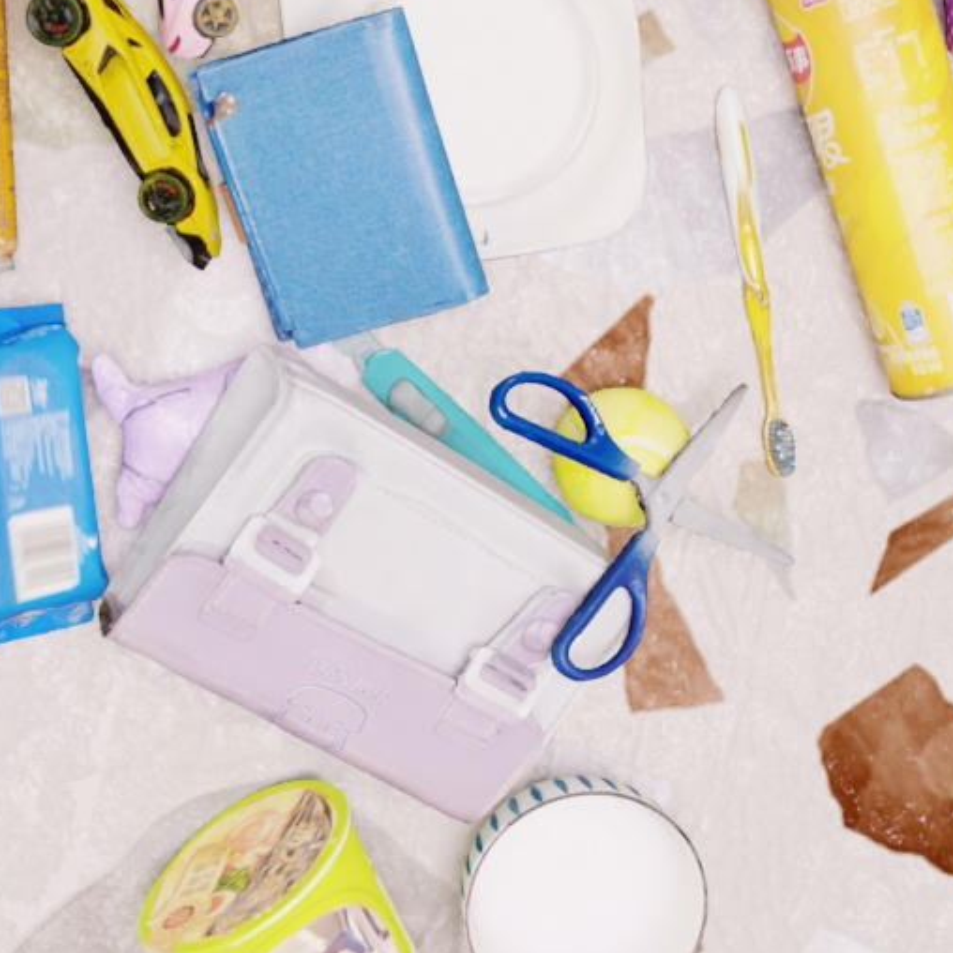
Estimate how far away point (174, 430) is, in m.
0.769
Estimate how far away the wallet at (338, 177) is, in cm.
75.5
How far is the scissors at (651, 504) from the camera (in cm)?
75.1
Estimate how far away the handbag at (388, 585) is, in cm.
75.7
